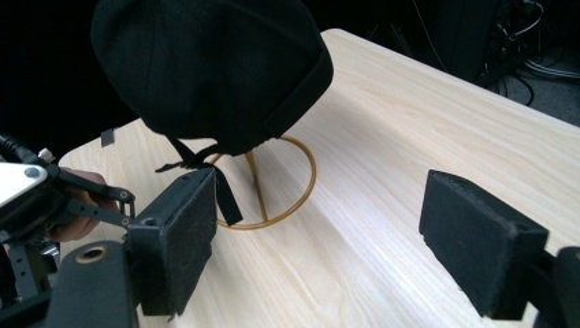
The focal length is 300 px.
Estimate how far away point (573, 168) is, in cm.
31.2
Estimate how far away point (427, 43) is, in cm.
134.6
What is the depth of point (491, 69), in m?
1.31
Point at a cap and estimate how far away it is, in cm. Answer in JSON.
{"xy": [205, 67], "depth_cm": 20.1}
